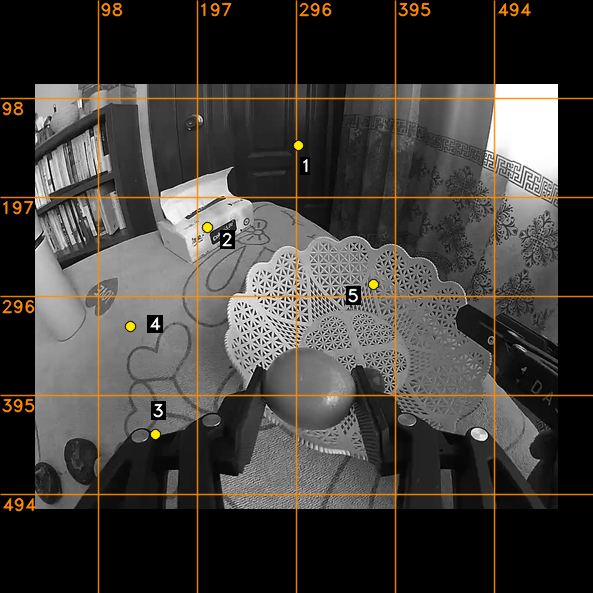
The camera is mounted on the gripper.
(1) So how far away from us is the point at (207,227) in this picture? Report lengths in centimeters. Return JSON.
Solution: {"answer_cm": 31.6}
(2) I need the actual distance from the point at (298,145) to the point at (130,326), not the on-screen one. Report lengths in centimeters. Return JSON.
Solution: {"answer_cm": 99.5}
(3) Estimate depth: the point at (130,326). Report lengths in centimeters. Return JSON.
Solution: {"answer_cm": 23.4}
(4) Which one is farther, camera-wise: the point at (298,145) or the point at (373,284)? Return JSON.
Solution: {"answer": "point at (298,145)"}
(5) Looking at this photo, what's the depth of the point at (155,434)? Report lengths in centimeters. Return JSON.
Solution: {"answer_cm": 15.4}
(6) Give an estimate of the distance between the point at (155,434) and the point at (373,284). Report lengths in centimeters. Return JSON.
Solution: {"answer_cm": 25.7}
